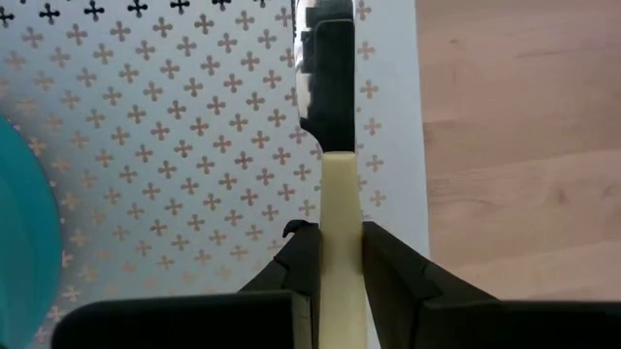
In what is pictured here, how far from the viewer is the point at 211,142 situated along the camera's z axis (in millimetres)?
125

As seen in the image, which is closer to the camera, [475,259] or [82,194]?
[82,194]

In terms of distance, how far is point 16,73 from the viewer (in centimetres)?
11.4

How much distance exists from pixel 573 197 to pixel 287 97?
0.316 m

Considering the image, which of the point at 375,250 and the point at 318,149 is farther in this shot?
the point at 318,149

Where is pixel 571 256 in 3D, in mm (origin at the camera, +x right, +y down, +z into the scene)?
(255, 78, 307)

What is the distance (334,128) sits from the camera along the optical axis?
10.7 cm

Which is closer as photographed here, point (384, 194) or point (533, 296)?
point (384, 194)

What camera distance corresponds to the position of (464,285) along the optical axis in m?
0.064

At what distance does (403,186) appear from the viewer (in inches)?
5.36

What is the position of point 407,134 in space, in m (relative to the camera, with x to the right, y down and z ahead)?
(0.040, -0.018, 0.133)

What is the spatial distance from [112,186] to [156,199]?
0.018 meters

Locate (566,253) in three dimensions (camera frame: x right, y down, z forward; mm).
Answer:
(249, 75, 306)

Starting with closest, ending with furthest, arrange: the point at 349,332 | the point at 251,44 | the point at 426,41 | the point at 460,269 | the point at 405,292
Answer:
the point at 405,292, the point at 349,332, the point at 251,44, the point at 426,41, the point at 460,269

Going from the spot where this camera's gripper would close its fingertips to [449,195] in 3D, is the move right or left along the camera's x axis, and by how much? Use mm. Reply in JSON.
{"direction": "right", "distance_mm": 114}

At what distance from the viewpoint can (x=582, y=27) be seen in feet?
0.896

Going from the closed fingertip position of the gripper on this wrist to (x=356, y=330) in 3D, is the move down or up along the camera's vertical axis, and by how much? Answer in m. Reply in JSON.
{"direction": "down", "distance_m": 0.028}

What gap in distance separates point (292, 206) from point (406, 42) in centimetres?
8.2

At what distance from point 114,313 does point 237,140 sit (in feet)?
0.315

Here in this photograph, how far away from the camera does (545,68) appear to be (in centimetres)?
27.6

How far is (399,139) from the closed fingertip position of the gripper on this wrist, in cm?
5.0

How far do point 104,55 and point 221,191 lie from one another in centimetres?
6.7

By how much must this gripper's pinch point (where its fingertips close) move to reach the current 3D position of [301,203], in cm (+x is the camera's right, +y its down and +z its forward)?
(-1.5, -0.8, 2.3)

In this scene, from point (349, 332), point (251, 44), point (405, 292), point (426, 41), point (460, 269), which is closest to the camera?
point (405, 292)

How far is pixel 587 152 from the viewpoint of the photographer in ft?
0.957

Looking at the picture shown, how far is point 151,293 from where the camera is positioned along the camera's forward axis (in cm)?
13.2

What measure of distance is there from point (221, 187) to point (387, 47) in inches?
3.47
